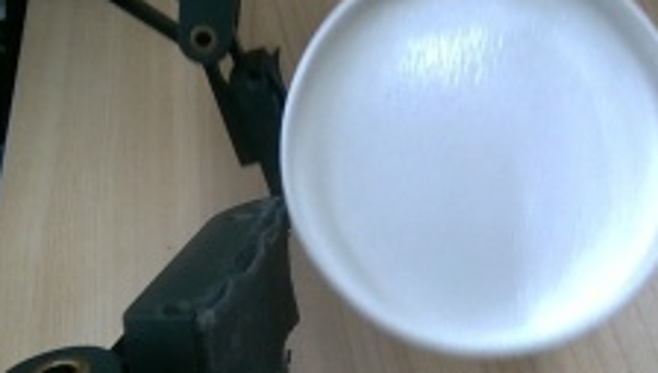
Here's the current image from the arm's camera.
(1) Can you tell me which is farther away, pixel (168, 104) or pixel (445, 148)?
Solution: pixel (168, 104)
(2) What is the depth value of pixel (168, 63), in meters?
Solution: 0.305
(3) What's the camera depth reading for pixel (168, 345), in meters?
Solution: 0.069
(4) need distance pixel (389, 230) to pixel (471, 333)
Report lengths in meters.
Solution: 0.018
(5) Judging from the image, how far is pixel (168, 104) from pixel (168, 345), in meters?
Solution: 0.233
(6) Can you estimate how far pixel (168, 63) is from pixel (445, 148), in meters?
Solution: 0.236
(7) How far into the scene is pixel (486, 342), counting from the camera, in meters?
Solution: 0.083
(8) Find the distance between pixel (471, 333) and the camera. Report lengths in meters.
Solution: 0.084
